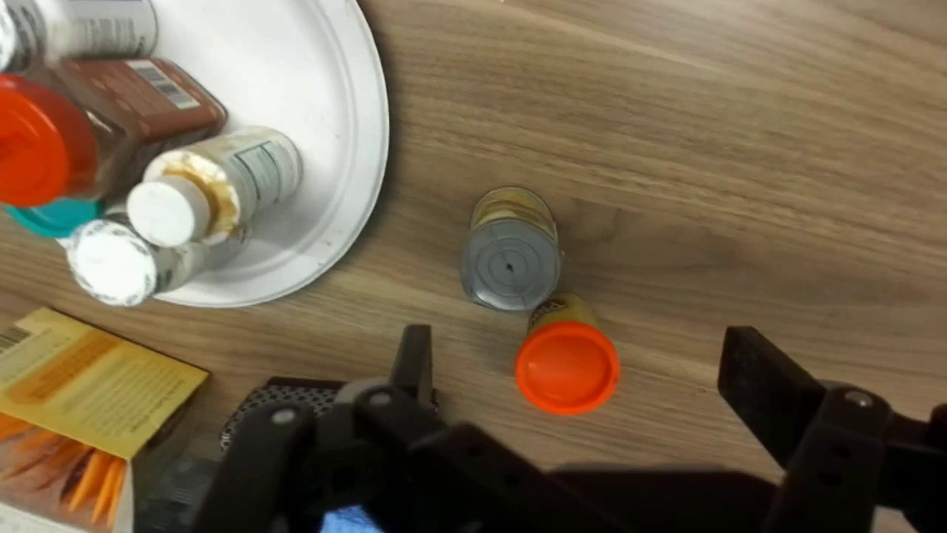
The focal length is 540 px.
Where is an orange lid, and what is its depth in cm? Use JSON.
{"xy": [47, 135], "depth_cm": 18.9}
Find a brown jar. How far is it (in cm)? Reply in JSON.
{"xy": [97, 115], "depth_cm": 20.8}
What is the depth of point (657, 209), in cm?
28.9
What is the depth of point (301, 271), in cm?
29.9
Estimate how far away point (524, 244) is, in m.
0.235
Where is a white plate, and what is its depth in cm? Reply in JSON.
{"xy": [281, 54], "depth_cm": 27.2}
